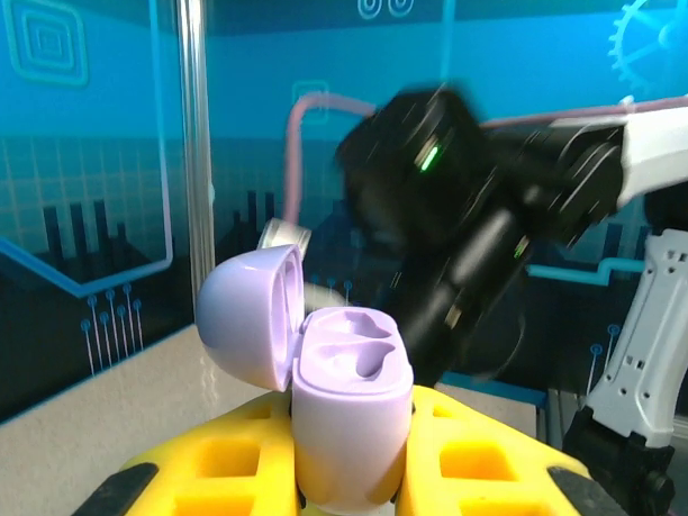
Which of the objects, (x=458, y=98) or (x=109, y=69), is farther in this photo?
(x=109, y=69)

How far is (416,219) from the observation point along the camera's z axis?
206 mm

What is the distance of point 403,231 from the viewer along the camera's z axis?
0.696 ft

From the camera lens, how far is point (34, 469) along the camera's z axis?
1.774 feet

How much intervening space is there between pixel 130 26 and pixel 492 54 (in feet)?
2.02

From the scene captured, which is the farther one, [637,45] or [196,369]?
[196,369]

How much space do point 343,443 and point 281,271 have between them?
0.03 meters

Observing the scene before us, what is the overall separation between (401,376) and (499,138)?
0.23m

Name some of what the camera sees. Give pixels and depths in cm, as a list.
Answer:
- lavender charging case [350, 415]: 6.3 cm

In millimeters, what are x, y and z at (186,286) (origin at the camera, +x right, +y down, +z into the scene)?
(-351, 62, 970)

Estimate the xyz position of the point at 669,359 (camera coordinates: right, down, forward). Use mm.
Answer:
(288, 90, 384)

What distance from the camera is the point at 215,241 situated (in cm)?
97.4

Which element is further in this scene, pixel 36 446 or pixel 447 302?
pixel 36 446

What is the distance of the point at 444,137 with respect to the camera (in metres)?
0.20

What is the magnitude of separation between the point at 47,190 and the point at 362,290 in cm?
55.6

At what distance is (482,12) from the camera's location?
0.67m

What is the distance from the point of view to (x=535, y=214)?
0.23 metres

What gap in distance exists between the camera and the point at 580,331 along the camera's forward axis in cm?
71.8
